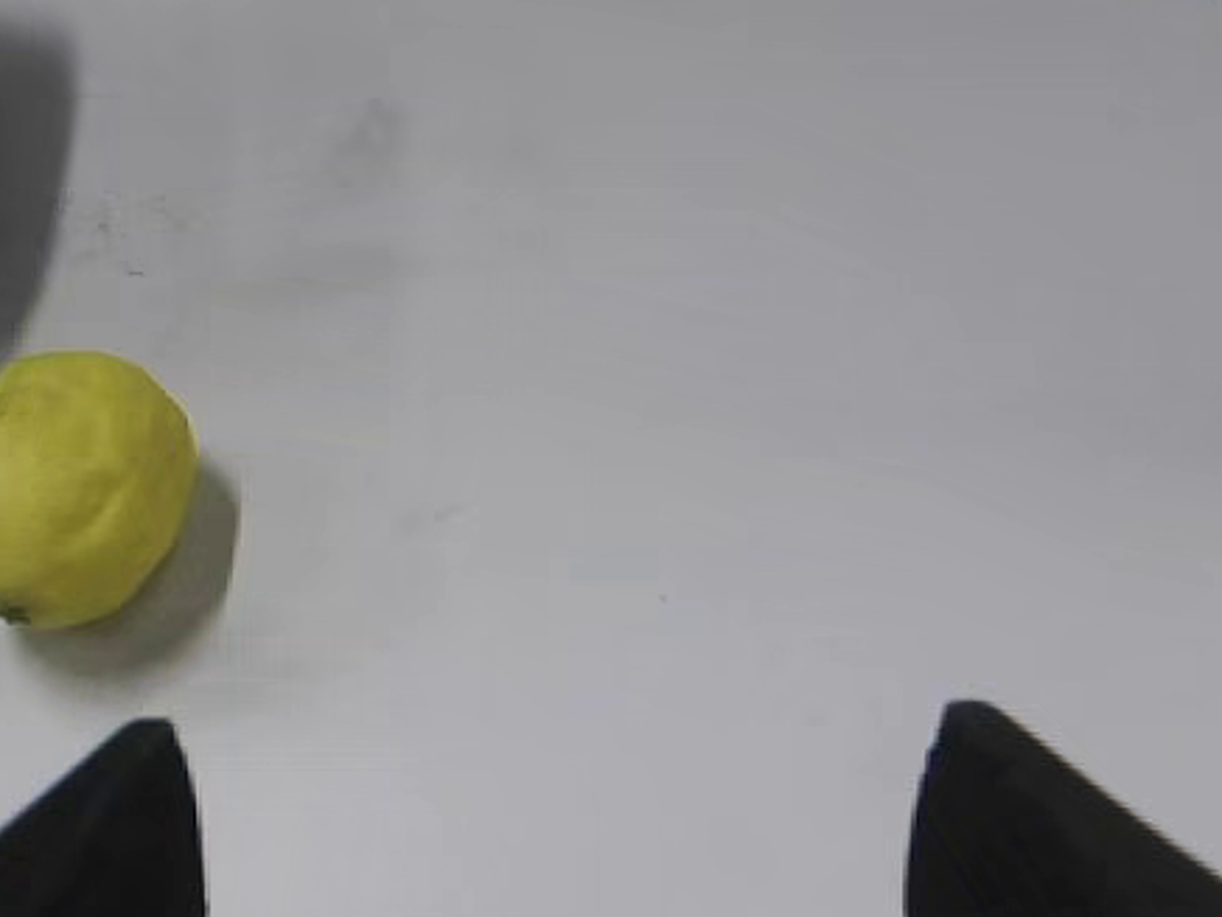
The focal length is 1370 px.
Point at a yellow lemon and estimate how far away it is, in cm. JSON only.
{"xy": [63, 486], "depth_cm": 36.8}
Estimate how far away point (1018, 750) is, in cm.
10.8
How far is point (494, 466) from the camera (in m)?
0.436
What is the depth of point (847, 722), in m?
0.376
